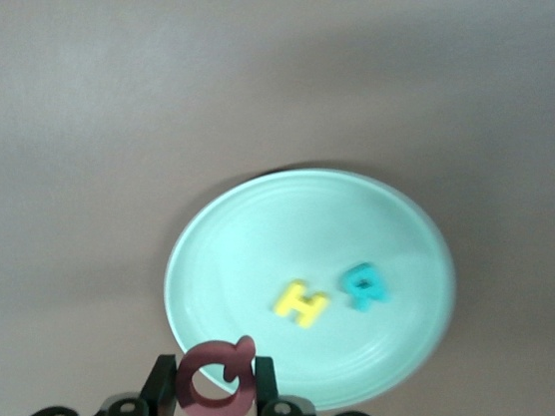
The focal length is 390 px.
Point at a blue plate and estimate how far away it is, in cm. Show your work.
Position in the image: (318, 228)
Opposite edges: (188, 225), (441, 336)
Apparent size = √((441 - 188)² + (336 - 225)²) = 276 px
Physical size ≈ 19.8 cm
Depth = focal length × physical size / apparent size = 390 × 19.8 / 276 = 28.0 cm
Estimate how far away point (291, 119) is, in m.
0.249
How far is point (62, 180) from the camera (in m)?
0.275
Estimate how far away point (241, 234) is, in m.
0.279
